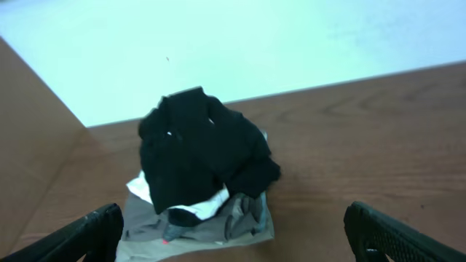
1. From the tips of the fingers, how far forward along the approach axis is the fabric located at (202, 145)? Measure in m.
0.258 m
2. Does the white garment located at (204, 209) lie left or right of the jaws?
Left
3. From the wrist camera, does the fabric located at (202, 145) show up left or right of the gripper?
Left
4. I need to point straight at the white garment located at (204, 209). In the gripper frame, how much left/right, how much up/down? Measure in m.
Left by 0.044 m, then down by 0.189 m
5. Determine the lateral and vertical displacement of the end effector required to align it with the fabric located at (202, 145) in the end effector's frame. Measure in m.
Left by 0.051 m, then down by 0.114 m
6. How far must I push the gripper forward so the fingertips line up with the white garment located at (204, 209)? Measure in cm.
19.5 cm
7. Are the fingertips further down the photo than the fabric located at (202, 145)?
Yes
